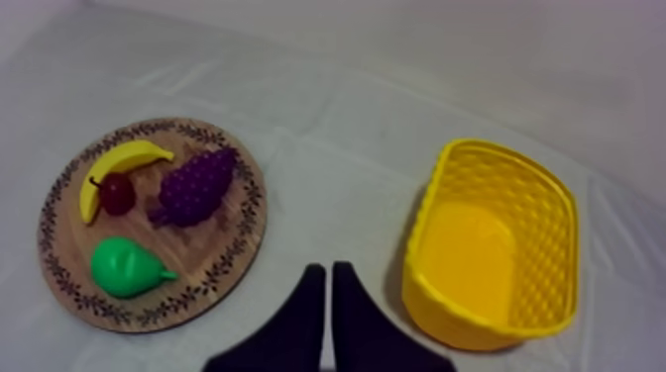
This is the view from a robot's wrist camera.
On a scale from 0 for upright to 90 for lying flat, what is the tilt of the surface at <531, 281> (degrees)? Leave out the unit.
18
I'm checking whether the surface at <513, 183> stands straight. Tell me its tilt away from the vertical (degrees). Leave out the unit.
7
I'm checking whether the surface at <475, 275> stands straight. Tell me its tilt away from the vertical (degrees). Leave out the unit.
89
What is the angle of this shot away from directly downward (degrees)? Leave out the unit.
36
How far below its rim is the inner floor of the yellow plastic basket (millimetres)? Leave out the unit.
107
